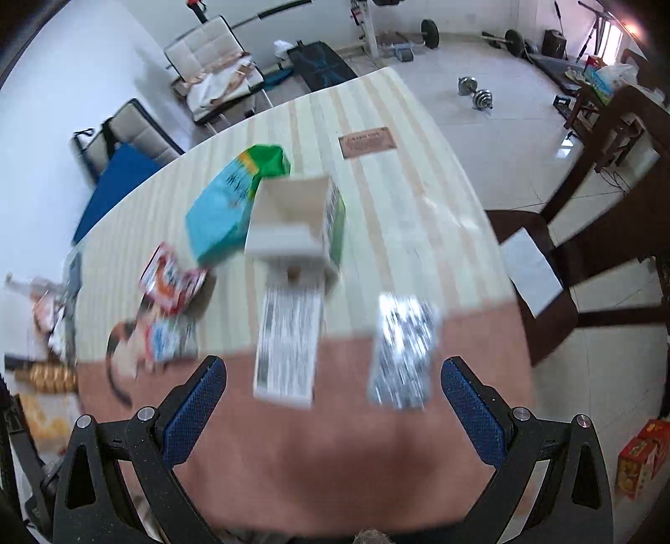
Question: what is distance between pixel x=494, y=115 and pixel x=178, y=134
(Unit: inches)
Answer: 81.5 in.

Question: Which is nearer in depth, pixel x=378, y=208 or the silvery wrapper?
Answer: The silvery wrapper.

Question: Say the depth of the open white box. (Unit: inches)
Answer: 8.5 in.

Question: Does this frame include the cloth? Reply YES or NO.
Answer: YES.

